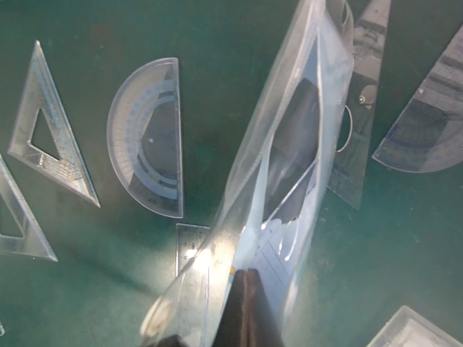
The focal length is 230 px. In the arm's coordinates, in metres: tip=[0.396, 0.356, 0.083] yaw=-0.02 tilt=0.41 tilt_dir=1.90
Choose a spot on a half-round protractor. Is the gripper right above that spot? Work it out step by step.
Half-round protractor: pixel (143, 127)
Where the gripper would land: (258, 224)
Error right in the image: about -0.084 m
Error up in the image: about 0.063 m
Image right, in the arm's axes = (cos(yaw), sin(yaw)) = (cos(-0.02), sin(-0.02)) = (1.000, -0.020)
Image up, in the arm's axes = (-sin(yaw), cos(yaw)) = (0.020, 1.000)
Move = error right * image right + error up * image up = -0.084 * (1.000, -0.020) + 0.063 * (0.020, 1.000) = (-0.083, 0.065) m
New position = tip + move = (0.396, 0.356) + (-0.083, 0.065) = (0.313, 0.421) m
Distance to move = sqrt((-0.083)^2 + 0.065^2) = 0.105 m
Lined up (within 0.02 m)? 0.105 >= 0.02, so no
